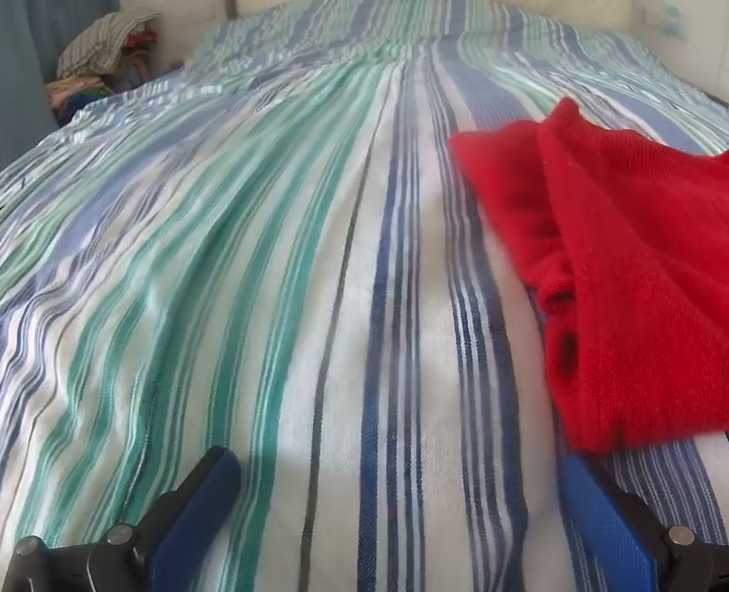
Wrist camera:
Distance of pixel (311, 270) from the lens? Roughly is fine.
Maybe 6 in.

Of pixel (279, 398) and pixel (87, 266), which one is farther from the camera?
Pixel (87, 266), I'd say.

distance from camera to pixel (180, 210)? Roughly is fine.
It's 8 in away.

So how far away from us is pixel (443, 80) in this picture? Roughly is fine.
About 16 in.

